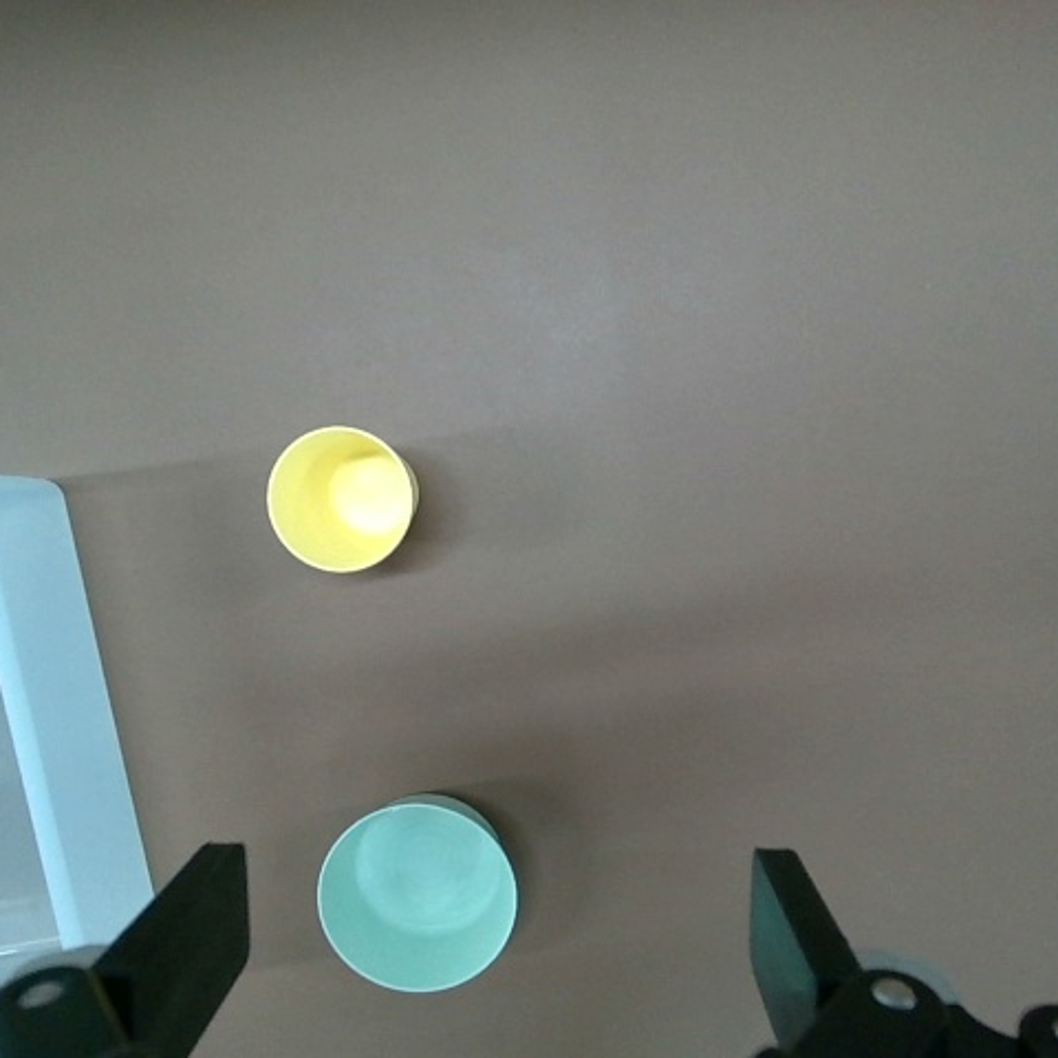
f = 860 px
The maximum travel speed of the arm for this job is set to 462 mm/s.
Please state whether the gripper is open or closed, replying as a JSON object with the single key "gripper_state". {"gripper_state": "open"}
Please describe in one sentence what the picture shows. The picture shows a yellow cup and a teal cup on a plain grey-brown surface, with part of a light blue container at the left edge and two dark gripper fingers at the bottom.
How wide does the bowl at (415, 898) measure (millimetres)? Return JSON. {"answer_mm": 118}
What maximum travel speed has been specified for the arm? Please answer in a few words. 462 mm/s
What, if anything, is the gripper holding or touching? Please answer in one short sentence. The gripper does not appear to be holding or touching anything.
